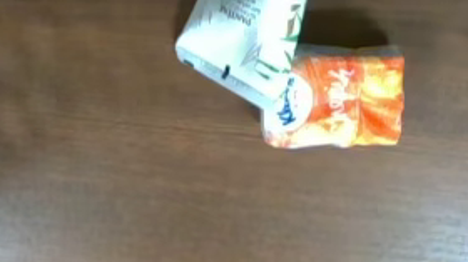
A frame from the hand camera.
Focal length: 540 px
<question>If you faced the camera, which of your ears, right or left, would be nearer to the orange packet at x=340, y=100? Format: JSON</question>
<answer>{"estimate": "left"}</answer>
<question>To centre the orange packet at x=340, y=100, which direction would be counterproductive to pan, left or right? Format: JSON</question>
<answer>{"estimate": "left"}</answer>
